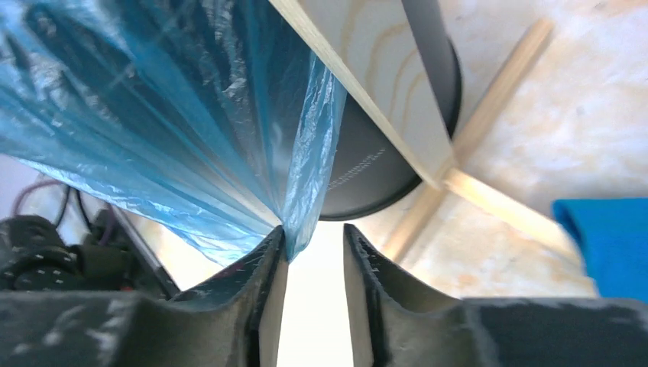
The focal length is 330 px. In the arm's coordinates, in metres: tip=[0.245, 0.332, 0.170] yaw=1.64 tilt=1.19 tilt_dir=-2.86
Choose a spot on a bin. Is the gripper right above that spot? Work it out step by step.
Bin: at (367, 180)
Where the gripper would land: (399, 252)
Offset right in the image ~ -0.002 m
Offset up in the image ~ 0.045 m
Image right, in the arm's axes = (cos(yaw), sin(yaw)) = (cos(1.64), sin(1.64)) = (-0.069, 0.998)
Image up, in the arm's axes = (-sin(yaw), cos(yaw)) = (-0.998, -0.069)
Move = offset right * image right + offset up * image up = -0.002 * (-0.069, 0.998) + 0.045 * (-0.998, -0.069) = (-0.045, -0.005) m
Goal = tip + move = (0.245, 0.332) + (-0.045, -0.005) = (0.200, 0.327) m
Distance to move = sqrt((-0.045)**2 + (-0.005)**2) = 0.045 m
Lined up (within 0.02 m)? 0.045 >= 0.02, so no
